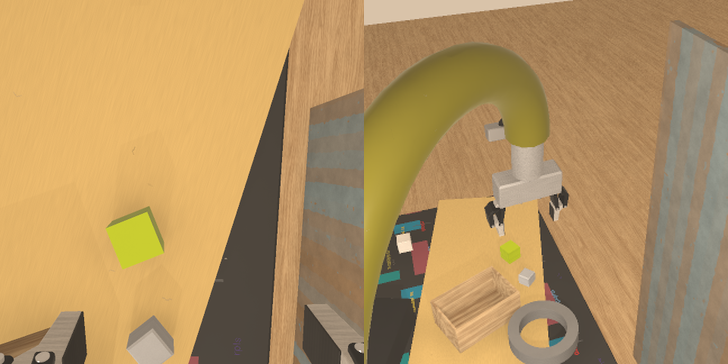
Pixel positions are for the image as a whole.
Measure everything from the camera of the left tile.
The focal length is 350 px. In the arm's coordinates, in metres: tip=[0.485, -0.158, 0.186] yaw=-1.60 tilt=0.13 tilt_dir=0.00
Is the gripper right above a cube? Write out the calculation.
Cube: pixel (136, 237)
Spot straight below the gripper: (183, 266)
Gap right in the image ≈ -0.029 m
Gap up in the image ≈ 0.026 m
Image right, in the arm's axes = (cos(yaw), sin(yaw)) = (cos(-1.60), sin(-1.60)) = (-0.029, -1.000)
Image up, in the arm's axes = (-sin(yaw), cos(yaw)) = (1.000, -0.029)
Move = gap right · image right + gap up · image up = -0.029 · (-0.029, -1.000) + 0.026 · (1.000, -0.029) = (0.027, 0.028) m
Target = tip + move = (0.485, -0.158) + (0.027, 0.028) = (0.512, -0.130) m
Length of the move = √(0.027² + 0.028²) = 0.039 m
Lined up (within 0.02 m)? 0.039 ≥ 0.02, so no
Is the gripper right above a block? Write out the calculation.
Block: pixel (150, 343)
Spot straight below the gripper: (183, 266)
Gap right in the image ≈ -0.022 m
Gap up in the image ≈ -0.042 m
Image right, in the arm's axes = (cos(yaw), sin(yaw)) = (cos(-1.60), sin(-1.60)) = (-0.029, -1.000)
Image up, in the arm's axes = (-sin(yaw), cos(yaw)) = (1.000, -0.029)
Move = gap right · image right + gap up · image up = -0.022 · (-0.029, -1.000) + (-0.042) · (1.000, -0.029) = (-0.041, 0.023) m
Target = tip + move = (0.485, -0.158) + (-0.041, 0.023) = (0.444, -0.135) m
Length of the move = √((-0.041)² + 0.023²) = 0.047 m
Lined up (within 0.02 m)? 0.047 ≥ 0.02, so no
